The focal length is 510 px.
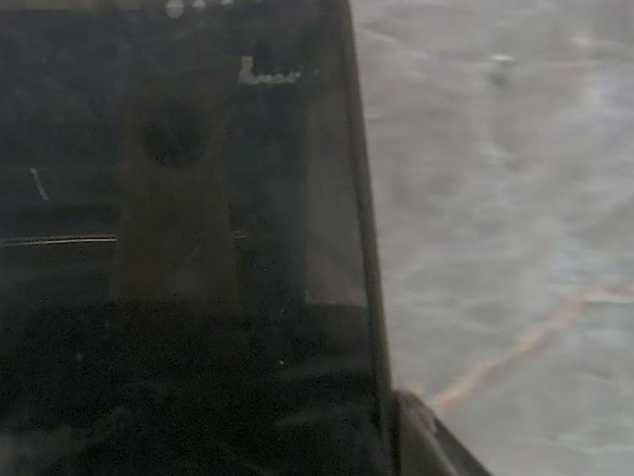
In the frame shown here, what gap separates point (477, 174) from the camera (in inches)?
3.94

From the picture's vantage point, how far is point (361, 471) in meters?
0.091

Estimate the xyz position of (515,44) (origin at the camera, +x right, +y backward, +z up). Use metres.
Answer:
(0.033, -0.098, 0.032)

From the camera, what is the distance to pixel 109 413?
0.079 meters

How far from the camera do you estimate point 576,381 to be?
111 millimetres

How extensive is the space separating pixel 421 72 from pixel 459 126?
0.011 m

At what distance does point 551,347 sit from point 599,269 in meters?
0.015

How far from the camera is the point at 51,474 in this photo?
3.10 inches

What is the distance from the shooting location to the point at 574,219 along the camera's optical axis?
0.106 meters

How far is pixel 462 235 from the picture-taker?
0.101 m

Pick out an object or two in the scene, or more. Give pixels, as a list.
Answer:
- black phone (158, 216)

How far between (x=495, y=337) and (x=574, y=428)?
2.1 centimetres

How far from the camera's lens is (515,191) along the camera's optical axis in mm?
102

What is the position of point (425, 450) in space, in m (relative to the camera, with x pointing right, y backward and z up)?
(0.015, -0.093, -0.030)
